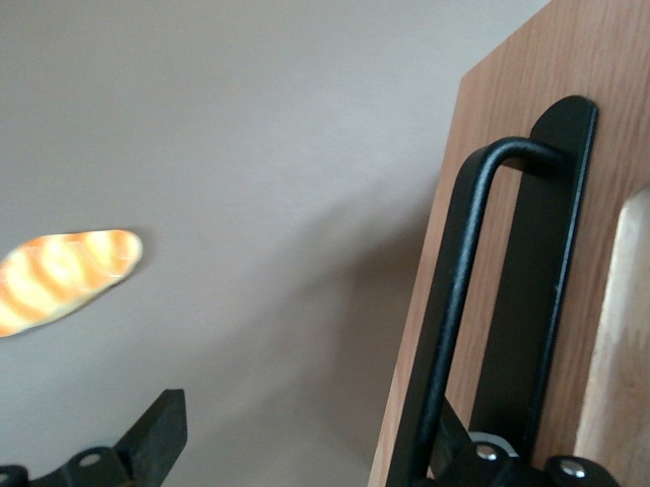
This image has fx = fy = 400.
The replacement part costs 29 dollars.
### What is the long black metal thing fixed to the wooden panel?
A pull handle

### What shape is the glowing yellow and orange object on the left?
It is a long oval with rounded ends, like a small loaf of bread.

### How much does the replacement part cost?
29 dollars

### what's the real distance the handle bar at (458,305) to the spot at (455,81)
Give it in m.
0.352

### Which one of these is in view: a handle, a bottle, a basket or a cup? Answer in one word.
Handle

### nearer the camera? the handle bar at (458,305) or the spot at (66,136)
handle bar at (458,305)

